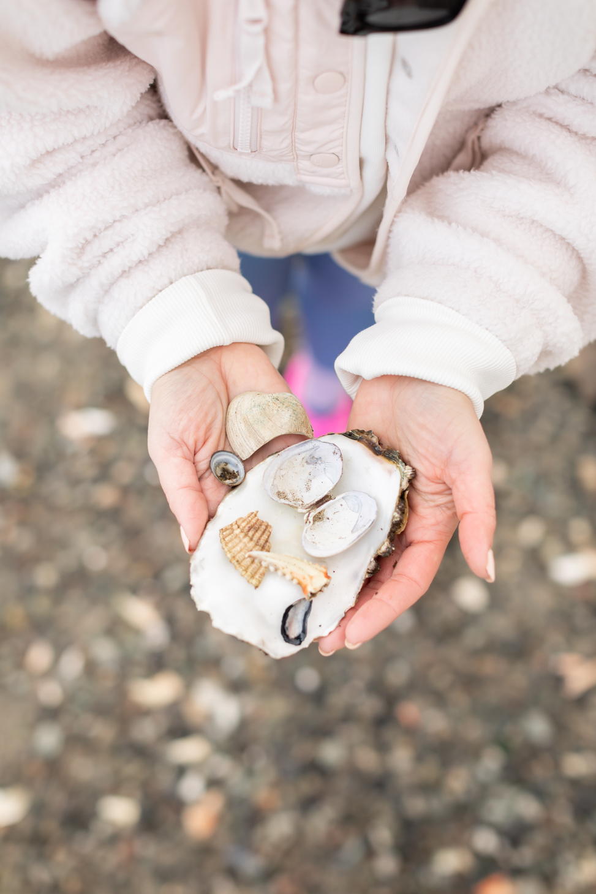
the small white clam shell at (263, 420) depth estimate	15.6 inches
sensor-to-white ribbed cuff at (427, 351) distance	14.7 inches
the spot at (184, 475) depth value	15.1 inches
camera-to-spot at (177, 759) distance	23.6 inches
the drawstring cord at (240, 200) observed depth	16.4 inches
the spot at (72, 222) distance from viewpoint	14.4 inches
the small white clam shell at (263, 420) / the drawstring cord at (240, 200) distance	4.7 inches
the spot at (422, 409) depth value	15.2 inches
